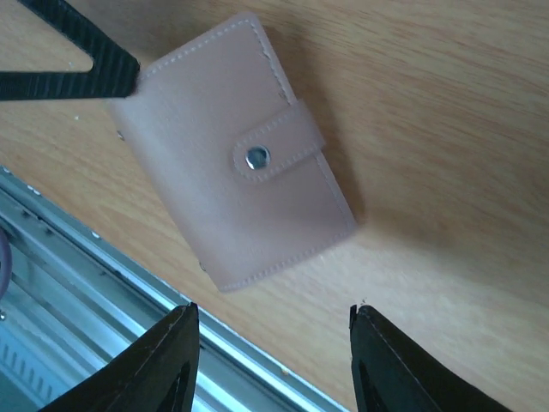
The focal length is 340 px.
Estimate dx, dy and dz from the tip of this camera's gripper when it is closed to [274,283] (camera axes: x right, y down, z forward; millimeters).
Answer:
(0, 9, 84)

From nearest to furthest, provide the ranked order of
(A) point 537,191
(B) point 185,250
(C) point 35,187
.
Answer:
(A) point 537,191 → (B) point 185,250 → (C) point 35,187

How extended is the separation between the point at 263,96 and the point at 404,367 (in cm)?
10.5

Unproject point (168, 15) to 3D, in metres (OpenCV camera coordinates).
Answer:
(-0.056, -0.102, 0.182)

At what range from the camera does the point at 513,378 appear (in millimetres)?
142

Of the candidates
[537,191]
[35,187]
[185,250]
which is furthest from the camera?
[35,187]

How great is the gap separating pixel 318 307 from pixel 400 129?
0.095 metres

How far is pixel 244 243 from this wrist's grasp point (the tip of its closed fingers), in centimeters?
5.2

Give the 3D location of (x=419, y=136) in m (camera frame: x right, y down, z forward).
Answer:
(0.063, -0.029, 0.143)

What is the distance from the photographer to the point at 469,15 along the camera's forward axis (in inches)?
5.12

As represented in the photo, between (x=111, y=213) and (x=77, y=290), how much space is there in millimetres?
70

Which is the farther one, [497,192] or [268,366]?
[268,366]

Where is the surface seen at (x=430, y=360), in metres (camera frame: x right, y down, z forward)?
(0.030, 0.029, 0.063)

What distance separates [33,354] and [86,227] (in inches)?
4.92

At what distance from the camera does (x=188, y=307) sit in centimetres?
9.2

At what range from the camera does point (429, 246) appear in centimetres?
14.7

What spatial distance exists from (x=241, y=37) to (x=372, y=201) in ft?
0.293

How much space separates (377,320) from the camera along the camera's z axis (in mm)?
81

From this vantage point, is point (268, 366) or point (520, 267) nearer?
point (520, 267)

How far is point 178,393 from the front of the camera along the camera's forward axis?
0.273ft

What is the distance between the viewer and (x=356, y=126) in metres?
0.152

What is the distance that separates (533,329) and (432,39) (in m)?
0.125

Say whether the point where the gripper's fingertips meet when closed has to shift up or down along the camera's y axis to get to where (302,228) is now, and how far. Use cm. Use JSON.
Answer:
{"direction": "up", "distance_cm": 2.3}

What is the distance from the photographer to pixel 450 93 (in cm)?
13.6

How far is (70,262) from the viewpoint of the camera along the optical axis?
0.807 feet

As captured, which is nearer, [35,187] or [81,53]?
[81,53]

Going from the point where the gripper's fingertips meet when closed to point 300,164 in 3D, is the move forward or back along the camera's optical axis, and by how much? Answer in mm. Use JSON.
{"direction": "forward", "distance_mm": 42}
